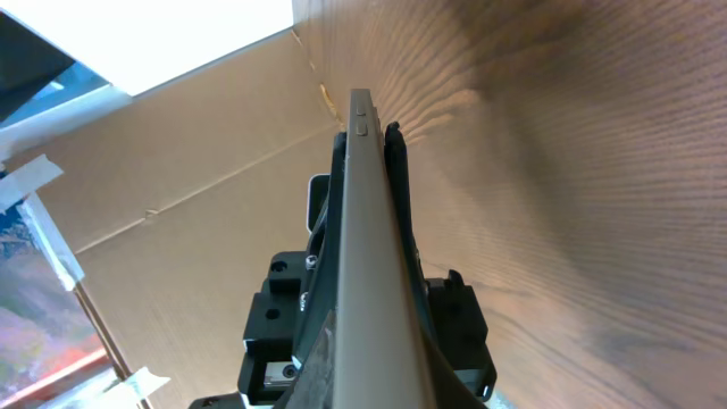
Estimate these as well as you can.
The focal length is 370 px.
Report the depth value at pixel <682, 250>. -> 175 mm.
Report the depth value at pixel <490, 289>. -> 436 mm.
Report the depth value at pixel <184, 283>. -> 709 mm.
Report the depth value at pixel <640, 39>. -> 146 mm.
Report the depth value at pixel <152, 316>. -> 703 mm.
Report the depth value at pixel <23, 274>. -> 678 mm.
